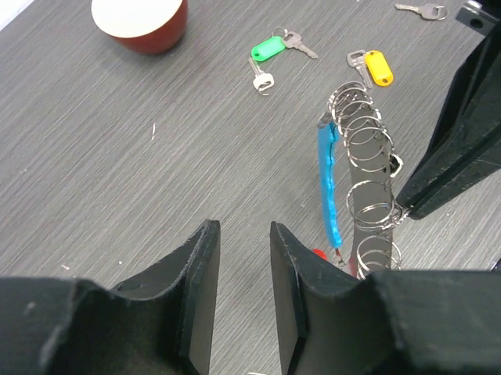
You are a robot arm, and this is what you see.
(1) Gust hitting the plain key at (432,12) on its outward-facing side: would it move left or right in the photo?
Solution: left
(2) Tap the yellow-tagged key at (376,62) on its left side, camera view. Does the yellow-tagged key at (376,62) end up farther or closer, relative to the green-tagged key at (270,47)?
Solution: farther
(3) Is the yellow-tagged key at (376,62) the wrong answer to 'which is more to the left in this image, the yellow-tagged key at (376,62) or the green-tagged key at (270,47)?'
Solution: yes
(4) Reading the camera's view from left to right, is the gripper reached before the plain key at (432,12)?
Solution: yes
